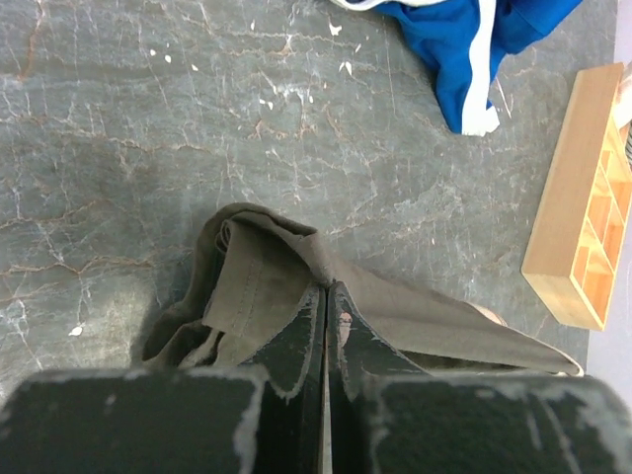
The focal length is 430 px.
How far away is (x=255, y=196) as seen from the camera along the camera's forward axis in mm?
243

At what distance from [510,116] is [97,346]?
0.430 meters

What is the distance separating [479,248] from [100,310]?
1.106ft

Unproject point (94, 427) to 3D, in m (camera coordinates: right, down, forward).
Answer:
(-0.016, 0.014, 0.032)

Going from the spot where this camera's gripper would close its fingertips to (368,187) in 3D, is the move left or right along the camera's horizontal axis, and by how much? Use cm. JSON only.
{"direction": "right", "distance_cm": 3.4}

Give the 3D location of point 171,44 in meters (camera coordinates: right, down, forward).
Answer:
(-0.070, -0.093, 0.208)

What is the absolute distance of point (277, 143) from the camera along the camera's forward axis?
25.2 cm

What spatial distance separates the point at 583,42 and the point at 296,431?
710mm

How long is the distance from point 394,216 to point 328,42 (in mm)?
132

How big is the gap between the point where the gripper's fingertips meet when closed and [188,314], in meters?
0.095

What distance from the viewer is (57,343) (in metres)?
0.184

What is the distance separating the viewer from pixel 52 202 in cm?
18.0

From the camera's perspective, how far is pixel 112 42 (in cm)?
19.1

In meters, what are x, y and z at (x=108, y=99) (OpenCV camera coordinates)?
(-0.092, -0.061, 0.192)

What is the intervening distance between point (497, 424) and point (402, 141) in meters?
0.313

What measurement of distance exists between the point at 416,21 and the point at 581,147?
340 millimetres

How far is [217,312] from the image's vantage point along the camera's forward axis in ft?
0.627

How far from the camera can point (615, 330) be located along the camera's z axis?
0.651m

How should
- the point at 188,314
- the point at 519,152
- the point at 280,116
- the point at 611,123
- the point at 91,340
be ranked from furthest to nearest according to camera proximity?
the point at 611,123 → the point at 519,152 → the point at 280,116 → the point at 188,314 → the point at 91,340

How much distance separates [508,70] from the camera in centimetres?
43.4

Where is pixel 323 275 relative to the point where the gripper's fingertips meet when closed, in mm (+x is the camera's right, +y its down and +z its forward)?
(-1, -5, 7)

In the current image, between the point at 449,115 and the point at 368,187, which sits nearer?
the point at 368,187

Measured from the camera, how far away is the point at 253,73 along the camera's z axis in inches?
9.38

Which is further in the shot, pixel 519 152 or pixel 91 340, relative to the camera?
pixel 519 152

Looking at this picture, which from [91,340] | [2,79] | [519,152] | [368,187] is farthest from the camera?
[519,152]

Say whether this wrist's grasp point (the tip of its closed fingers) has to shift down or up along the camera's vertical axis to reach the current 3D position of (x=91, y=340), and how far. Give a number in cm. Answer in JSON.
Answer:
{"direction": "down", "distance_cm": 2.7}
